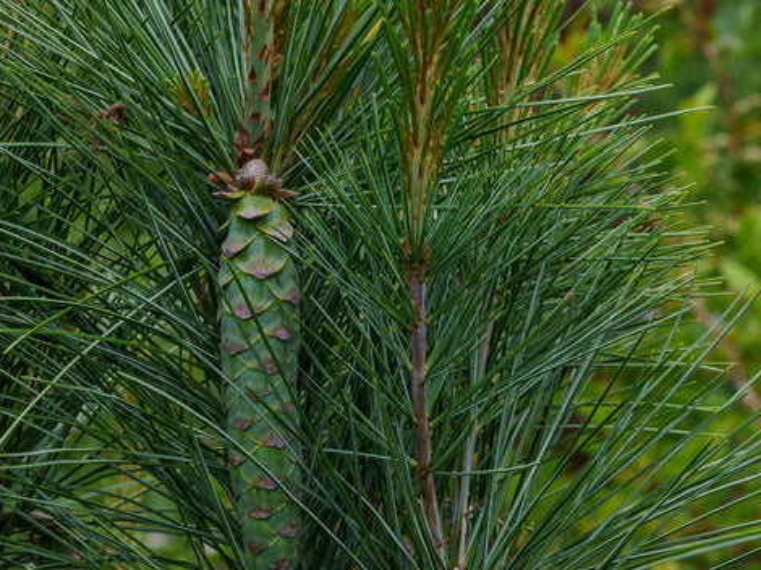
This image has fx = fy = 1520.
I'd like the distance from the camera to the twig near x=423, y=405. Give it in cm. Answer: 49.4
